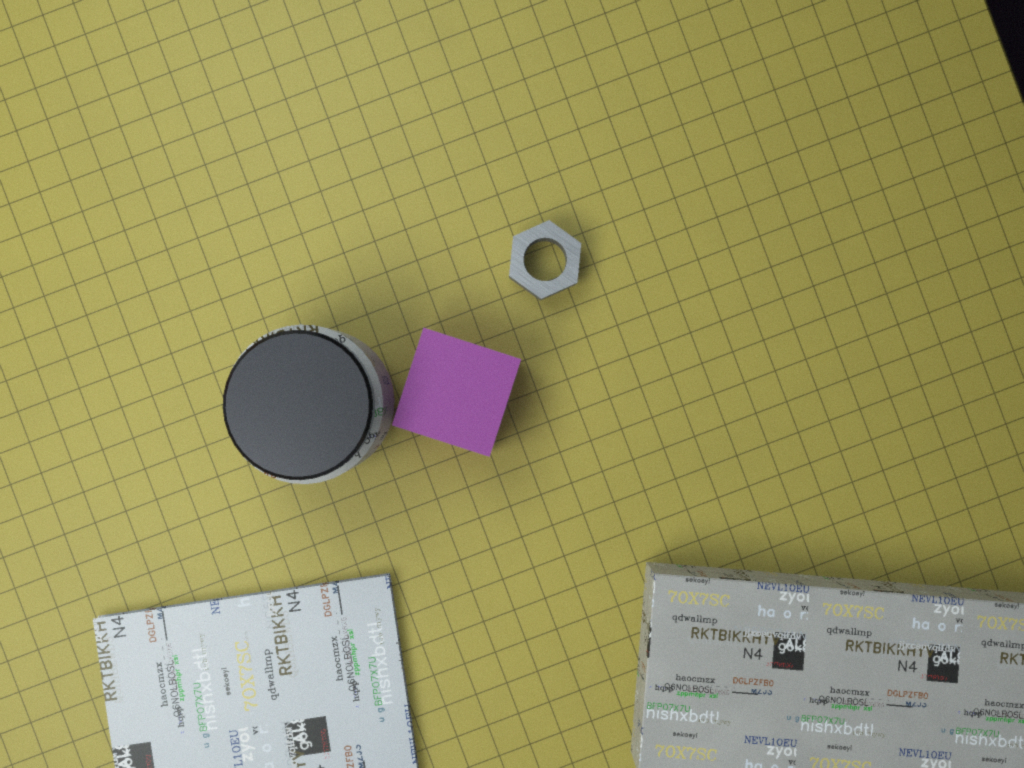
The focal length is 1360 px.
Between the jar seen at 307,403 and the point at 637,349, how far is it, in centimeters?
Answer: They're about 20.2 cm apart.
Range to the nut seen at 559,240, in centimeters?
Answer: Its depth is about 76.2 cm.
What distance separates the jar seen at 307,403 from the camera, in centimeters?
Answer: Somewhere near 68.8 cm.
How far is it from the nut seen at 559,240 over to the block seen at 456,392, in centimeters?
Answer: My estimate is 10.8 cm.
